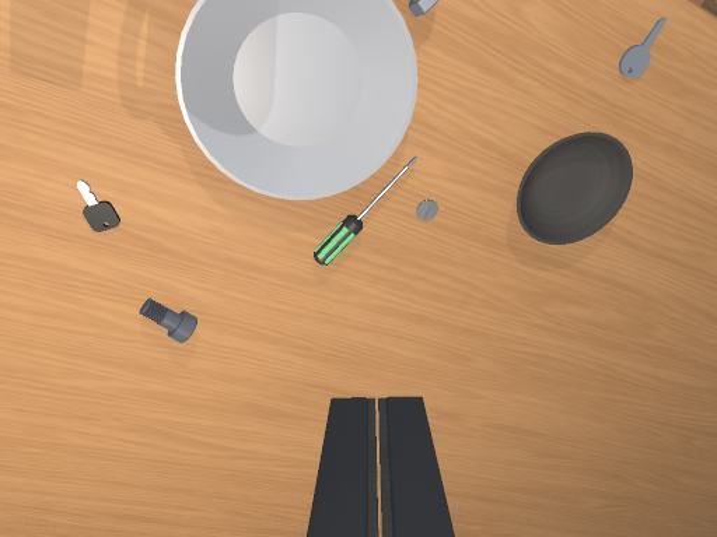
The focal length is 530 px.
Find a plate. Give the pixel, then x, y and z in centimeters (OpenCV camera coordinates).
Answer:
(297,91), at (-4.2, -12.3, 36.7)

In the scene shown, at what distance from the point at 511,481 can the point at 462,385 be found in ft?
0.648

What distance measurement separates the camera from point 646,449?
0.672 meters

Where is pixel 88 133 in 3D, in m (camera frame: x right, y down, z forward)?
(-0.185, -0.093, 0.362)

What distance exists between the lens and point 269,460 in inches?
22.32

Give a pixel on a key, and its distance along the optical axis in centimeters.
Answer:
[97,210], 38.8 centimeters

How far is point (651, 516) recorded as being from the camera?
764mm

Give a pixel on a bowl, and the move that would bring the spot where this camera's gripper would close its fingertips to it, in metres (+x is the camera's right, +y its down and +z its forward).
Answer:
(574,188), offset (0.178, -0.102, 0.327)

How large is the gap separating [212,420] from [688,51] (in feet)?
1.709

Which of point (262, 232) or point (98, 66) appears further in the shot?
point (262, 232)

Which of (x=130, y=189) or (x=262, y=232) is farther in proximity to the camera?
(x=262, y=232)

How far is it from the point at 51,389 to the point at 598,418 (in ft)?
1.910

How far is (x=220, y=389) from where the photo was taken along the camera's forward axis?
50.3 cm

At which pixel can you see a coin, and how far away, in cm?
(427, 210), 43.5 cm

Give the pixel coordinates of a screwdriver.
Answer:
(349,227)

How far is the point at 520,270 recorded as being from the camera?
0.487m

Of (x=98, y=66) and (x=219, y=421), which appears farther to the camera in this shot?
(x=219, y=421)

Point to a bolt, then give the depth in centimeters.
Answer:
(170, 319), 43.0 centimeters

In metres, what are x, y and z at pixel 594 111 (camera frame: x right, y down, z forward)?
(0.186, -0.124, 0.415)

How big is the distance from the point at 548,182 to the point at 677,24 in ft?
0.467

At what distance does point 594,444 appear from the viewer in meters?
0.648

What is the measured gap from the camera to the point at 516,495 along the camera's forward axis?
679mm

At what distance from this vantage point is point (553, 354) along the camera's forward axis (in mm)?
553
